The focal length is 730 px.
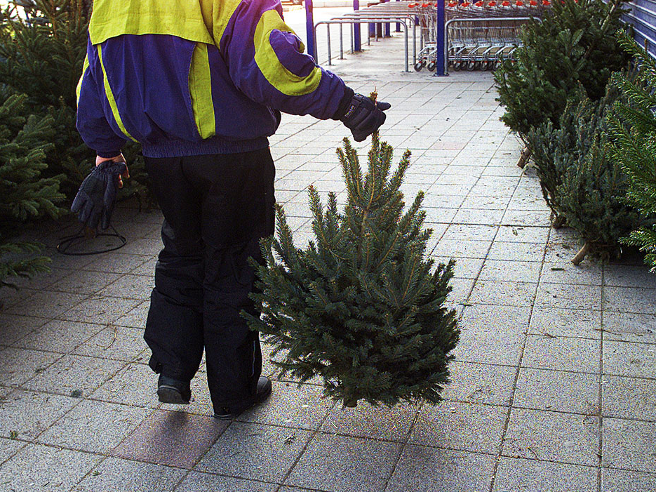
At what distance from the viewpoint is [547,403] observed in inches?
126

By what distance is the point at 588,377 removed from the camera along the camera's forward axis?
133 inches

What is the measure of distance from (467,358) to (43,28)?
168 inches

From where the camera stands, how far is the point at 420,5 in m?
16.0

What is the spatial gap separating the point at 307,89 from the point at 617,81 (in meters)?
1.21

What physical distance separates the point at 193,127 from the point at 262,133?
0.28m

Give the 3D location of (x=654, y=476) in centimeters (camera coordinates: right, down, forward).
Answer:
(122, 86, 267)

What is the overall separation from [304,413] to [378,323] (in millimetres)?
711

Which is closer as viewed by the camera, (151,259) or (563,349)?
(563,349)

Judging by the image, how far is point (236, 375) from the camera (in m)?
3.19

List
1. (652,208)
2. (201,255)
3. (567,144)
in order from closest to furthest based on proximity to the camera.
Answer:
1. (652,208)
2. (201,255)
3. (567,144)

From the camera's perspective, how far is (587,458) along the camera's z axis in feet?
9.20

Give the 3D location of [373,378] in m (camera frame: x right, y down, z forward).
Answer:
(0.18, 0.51, 2.80)

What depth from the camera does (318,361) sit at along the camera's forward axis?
297 centimetres

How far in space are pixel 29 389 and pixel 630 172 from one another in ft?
9.63

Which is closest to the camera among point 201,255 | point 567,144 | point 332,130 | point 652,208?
point 652,208

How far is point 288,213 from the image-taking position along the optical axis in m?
6.05

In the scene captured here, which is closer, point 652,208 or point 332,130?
point 652,208

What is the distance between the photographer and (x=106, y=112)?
3.04 metres

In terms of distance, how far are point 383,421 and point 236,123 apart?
1421mm

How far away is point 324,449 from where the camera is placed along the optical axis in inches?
119

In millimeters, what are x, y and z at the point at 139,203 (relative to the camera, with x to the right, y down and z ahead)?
(-1630, -369, 6389)
